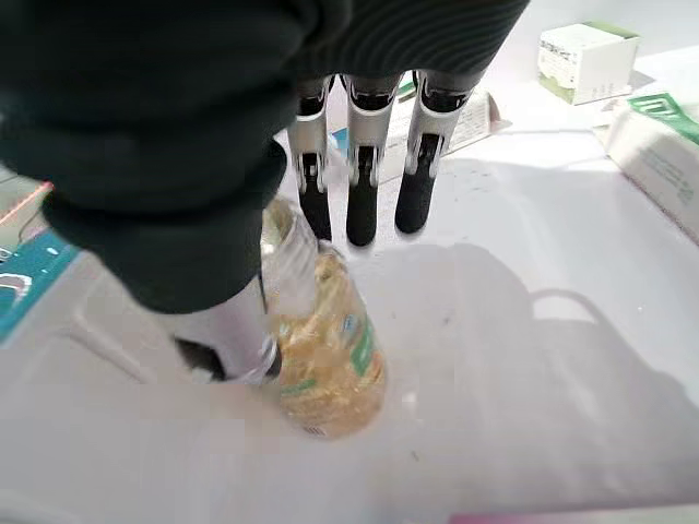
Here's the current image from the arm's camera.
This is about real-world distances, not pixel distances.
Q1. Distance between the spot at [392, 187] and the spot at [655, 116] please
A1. I get 145 mm.

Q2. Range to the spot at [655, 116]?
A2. Approximately 172 mm.

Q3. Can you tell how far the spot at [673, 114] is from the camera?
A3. Somewhere near 172 mm.

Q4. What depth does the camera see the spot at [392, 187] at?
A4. Estimated at 240 mm.

